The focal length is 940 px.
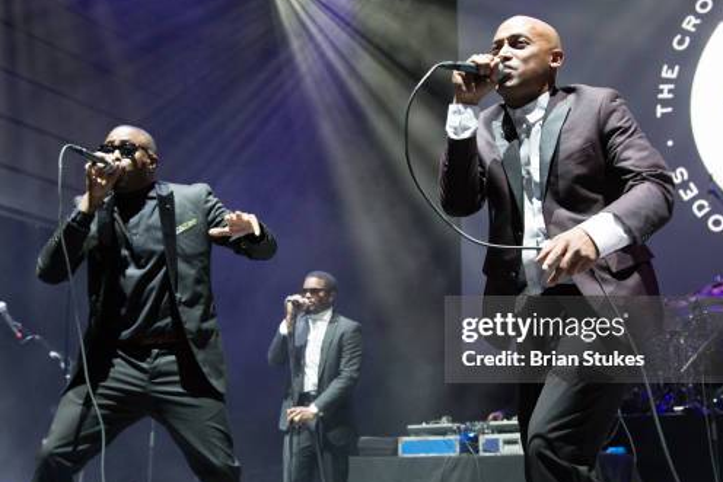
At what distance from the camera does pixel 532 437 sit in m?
2.35

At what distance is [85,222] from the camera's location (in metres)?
3.52

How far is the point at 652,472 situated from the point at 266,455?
4.07m

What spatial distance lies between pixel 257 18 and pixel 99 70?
160 centimetres

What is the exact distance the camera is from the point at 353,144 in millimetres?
8804

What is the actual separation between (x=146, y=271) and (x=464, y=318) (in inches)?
172

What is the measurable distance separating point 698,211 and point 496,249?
4447 millimetres

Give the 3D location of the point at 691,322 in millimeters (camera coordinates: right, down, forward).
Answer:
(2117, 523, 6021)

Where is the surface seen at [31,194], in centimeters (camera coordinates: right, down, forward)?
(-294, -42, 838)

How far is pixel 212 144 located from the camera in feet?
30.7

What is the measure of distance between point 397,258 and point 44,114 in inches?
134

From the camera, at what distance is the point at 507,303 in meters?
2.58

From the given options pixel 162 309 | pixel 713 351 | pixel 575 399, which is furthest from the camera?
pixel 713 351

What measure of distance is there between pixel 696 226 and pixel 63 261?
461cm

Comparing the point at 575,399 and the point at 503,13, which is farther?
the point at 503,13

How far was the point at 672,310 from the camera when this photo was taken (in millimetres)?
6166

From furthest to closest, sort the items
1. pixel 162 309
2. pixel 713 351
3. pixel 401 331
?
pixel 401 331
pixel 713 351
pixel 162 309

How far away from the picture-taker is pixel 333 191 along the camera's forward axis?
8.90m

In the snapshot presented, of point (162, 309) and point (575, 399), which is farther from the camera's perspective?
point (162, 309)

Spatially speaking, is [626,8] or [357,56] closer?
[626,8]

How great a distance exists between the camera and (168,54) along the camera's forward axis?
30.1 ft

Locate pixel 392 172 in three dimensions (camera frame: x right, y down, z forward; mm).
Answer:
(288, -629, 8631)

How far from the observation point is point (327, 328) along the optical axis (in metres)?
7.00
